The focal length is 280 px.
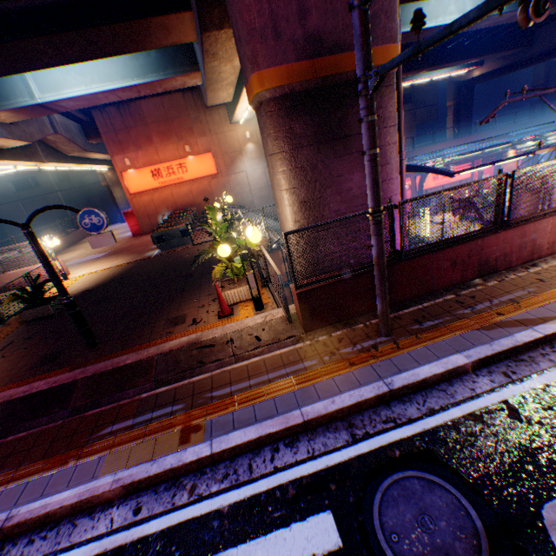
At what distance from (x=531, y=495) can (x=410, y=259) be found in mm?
3953

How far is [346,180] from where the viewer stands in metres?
6.61

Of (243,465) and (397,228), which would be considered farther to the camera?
(397,228)

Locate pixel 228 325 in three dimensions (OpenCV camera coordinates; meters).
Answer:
(-1.17, 1.11, 6.49)

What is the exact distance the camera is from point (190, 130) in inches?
803

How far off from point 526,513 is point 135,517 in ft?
14.5

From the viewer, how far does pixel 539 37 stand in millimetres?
26219

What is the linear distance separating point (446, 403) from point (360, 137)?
219 inches

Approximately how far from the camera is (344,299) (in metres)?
5.80

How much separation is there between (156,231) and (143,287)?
5.56 m

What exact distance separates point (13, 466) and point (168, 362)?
268 cm

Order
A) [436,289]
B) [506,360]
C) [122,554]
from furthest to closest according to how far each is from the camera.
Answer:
[436,289]
[506,360]
[122,554]

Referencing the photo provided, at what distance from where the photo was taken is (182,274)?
1093 cm

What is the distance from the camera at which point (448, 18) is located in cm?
1449

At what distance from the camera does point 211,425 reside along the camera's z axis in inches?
170

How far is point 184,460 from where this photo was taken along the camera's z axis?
3885mm

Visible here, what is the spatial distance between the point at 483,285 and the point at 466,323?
1606 mm

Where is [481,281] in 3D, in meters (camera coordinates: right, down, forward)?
(4.58, 0.09, 6.25)

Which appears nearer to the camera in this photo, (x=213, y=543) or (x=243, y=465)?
(x=213, y=543)

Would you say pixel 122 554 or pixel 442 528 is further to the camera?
pixel 122 554

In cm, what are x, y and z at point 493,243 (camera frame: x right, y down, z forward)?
(473, -76, 612)

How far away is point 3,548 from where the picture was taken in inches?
139

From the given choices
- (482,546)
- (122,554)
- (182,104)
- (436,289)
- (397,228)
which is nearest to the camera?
(482,546)
